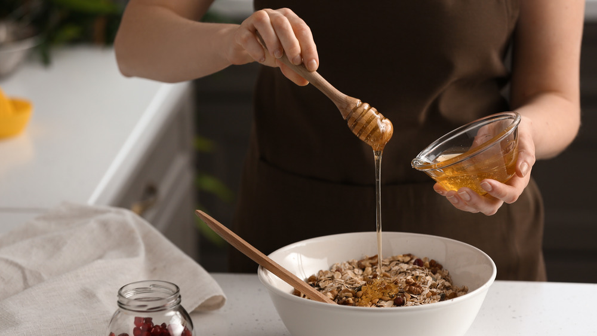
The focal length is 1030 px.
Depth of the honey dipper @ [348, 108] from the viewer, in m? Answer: 0.998
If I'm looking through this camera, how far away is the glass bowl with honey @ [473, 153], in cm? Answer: 98.0
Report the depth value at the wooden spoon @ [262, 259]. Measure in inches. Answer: 38.7
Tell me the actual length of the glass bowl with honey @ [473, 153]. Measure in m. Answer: 0.104
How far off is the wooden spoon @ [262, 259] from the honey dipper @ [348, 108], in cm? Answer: 16.7
